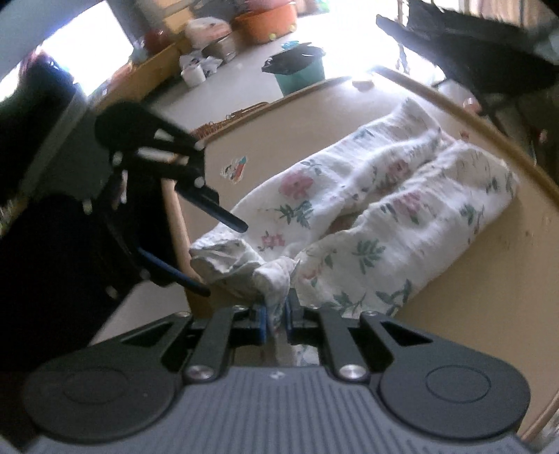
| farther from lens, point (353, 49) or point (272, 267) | point (353, 49) |
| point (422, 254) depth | 0.16m |
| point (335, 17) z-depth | 1.89m |
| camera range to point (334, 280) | 0.17m |
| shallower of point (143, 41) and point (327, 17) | point (143, 41) |
